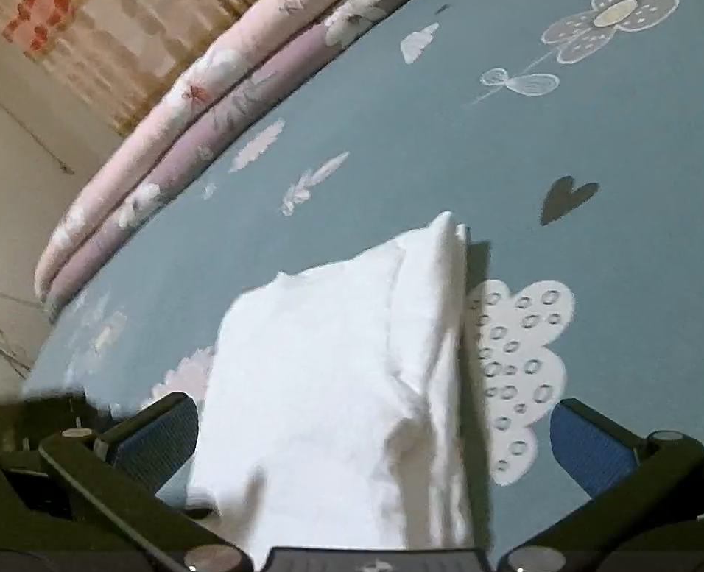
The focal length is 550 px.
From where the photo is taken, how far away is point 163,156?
4.527 ft

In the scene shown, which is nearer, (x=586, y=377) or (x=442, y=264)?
(x=586, y=377)

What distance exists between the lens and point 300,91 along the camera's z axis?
1.151 metres

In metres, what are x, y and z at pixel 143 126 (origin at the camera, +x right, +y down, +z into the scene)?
(-0.571, -0.429, 1.376)

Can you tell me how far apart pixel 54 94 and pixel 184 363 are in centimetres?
317.0

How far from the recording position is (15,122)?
2.737 meters

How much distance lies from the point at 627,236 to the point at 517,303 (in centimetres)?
7.4

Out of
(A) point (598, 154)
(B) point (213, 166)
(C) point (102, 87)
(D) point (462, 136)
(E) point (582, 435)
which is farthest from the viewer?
(C) point (102, 87)

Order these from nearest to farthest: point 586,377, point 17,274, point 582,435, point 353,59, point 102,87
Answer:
point 582,435, point 586,377, point 353,59, point 17,274, point 102,87

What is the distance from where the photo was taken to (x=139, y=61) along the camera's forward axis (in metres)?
2.783

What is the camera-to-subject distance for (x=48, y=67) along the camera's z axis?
280.7cm

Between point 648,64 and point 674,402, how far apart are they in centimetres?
27.4

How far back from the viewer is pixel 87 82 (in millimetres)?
2894

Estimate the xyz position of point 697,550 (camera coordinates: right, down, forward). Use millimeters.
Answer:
(43, 33, 52)

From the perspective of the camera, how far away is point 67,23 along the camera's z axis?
2.606 metres

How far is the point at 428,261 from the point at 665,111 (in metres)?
0.187

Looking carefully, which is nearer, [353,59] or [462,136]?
[462,136]

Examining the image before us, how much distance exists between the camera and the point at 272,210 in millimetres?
709

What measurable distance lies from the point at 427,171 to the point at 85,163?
320.9cm

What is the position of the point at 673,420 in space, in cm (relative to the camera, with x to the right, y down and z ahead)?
(13.1, 5.6, 19.3)

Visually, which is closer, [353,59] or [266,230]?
[266,230]

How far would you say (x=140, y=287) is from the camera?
39.20 inches

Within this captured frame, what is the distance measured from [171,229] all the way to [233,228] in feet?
1.312
